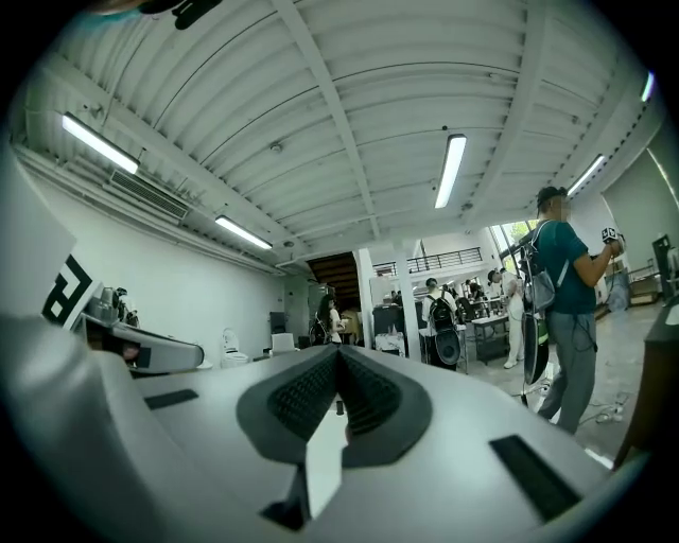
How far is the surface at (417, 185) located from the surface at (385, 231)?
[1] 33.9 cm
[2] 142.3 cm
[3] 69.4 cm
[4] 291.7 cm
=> [2]
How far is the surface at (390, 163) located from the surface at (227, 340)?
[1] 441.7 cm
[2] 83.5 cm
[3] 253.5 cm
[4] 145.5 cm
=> [1]
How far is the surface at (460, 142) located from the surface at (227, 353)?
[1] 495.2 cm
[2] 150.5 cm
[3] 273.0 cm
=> [1]
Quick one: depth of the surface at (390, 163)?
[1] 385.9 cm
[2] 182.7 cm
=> [2]
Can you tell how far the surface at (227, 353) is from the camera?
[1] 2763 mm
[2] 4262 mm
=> [1]
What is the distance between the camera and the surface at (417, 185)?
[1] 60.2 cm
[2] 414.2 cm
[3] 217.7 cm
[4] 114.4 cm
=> [3]
